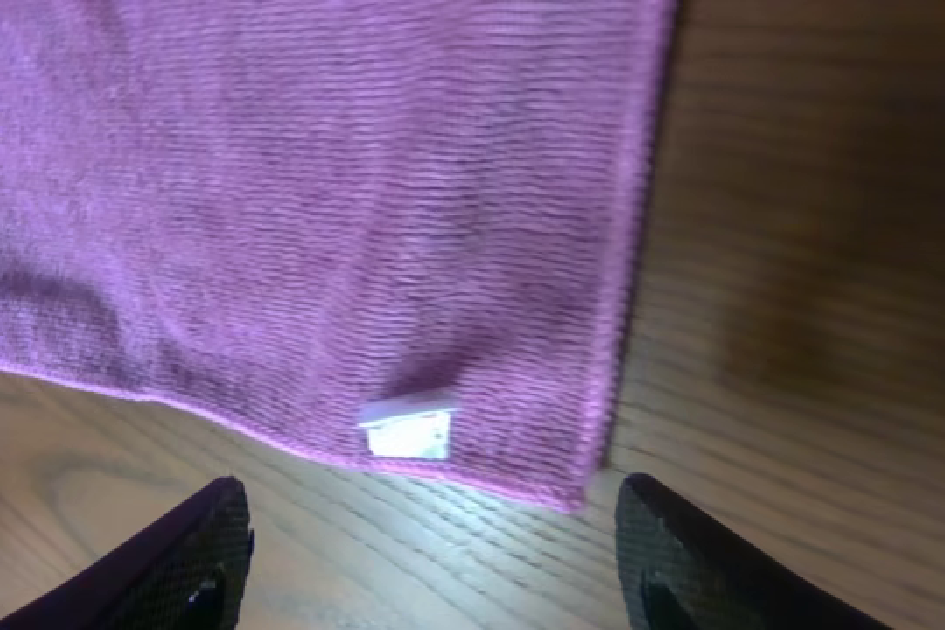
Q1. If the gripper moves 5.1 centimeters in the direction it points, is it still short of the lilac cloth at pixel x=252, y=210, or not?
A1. yes

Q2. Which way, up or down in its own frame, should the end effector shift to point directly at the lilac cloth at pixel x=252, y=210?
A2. up

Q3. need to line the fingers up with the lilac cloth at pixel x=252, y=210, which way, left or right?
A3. left

